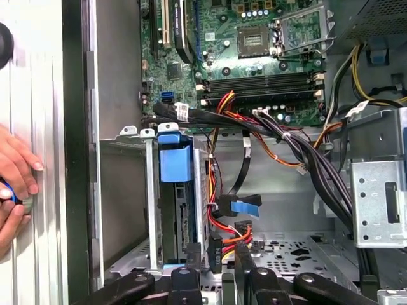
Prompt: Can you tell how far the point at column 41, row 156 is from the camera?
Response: 40.0 cm.

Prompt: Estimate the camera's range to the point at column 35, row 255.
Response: It's about 39.5 cm away.

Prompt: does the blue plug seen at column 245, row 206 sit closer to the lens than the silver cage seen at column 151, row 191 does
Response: yep

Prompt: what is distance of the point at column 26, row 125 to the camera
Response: About 40.5 cm.

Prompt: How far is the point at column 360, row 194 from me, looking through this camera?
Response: The point at column 360, row 194 sits about 17.8 cm away.

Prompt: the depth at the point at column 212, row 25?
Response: The depth is 34.6 cm.

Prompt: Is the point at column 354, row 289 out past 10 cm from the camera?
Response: yep

